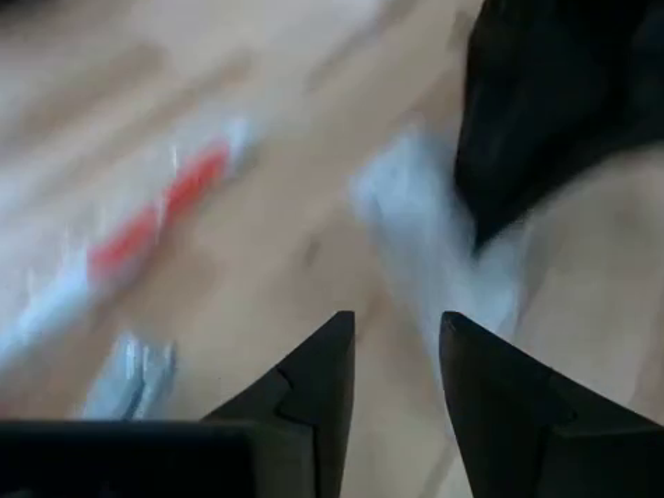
In the actual world, the point at (330,119) is how far from the point at (559,21)? [m] Answer: 0.112m.
Please estimate how far the point at (541,357) lies from the point at (533,175). [m] Answer: 0.064m.
What's the range from the camera to the point at (330,119)? [m] Answer: 0.216m.
